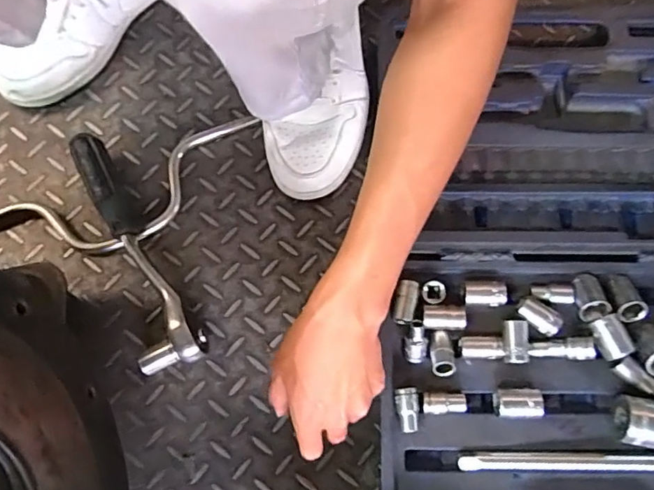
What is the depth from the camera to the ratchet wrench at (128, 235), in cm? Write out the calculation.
Edges: (88, 133), (167, 367)
Real size parallel to the image plane ~ 24.3 cm
Size in the image = sqrt((167 - 88)**2 + (367 - 133)**2) = 247 px
Focal length ~ 530 px
Distance from the camera = focal length * real size / size in the image = 530 * 24.3 / 247 = 52.1 cm
